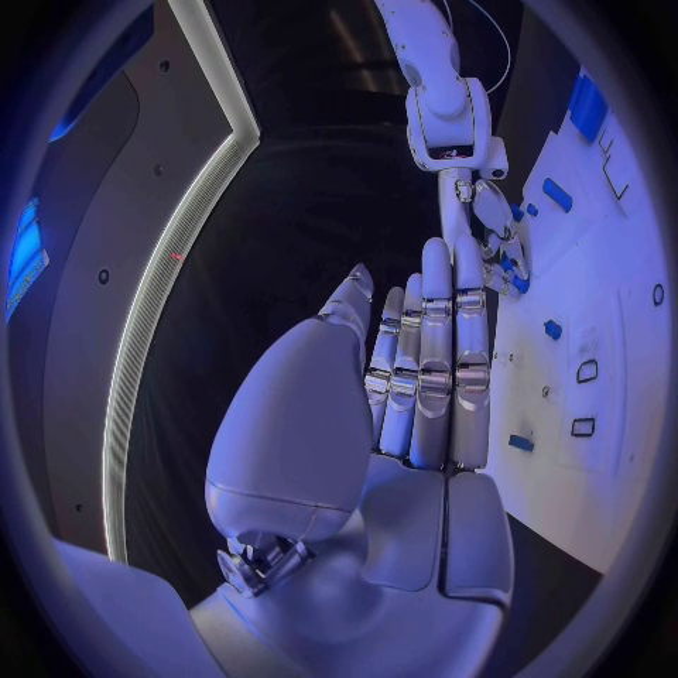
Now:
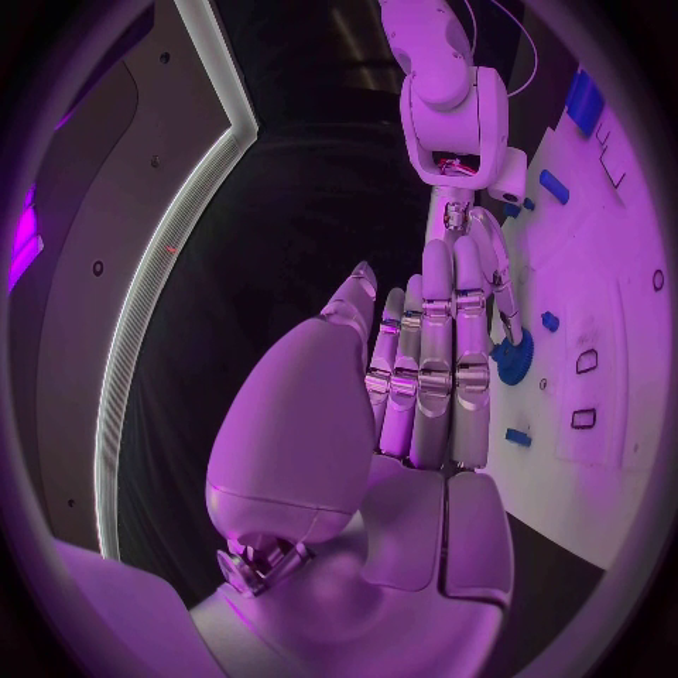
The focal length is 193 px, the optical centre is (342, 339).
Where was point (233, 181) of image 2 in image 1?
[236, 186]
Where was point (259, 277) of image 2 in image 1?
[263, 282]
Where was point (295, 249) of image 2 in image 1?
[299, 253]
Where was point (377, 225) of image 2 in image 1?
[381, 227]
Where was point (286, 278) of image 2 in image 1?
[290, 283]
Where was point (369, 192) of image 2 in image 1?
[372, 195]
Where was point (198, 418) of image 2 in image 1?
[205, 423]
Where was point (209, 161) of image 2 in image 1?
[212, 167]
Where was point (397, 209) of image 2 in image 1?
[400, 211]
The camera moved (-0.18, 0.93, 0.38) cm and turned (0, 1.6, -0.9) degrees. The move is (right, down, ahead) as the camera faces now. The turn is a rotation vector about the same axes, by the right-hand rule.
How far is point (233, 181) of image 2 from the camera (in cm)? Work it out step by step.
Same point in image 1: (236, 186)
Lens distortion: too large to triangulate
Depth by eye ~ 93.2 cm
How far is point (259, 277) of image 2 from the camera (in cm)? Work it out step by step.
Same point in image 1: (263, 282)
Lens distortion: too large to triangulate
Depth by eye ~ 69.1 cm
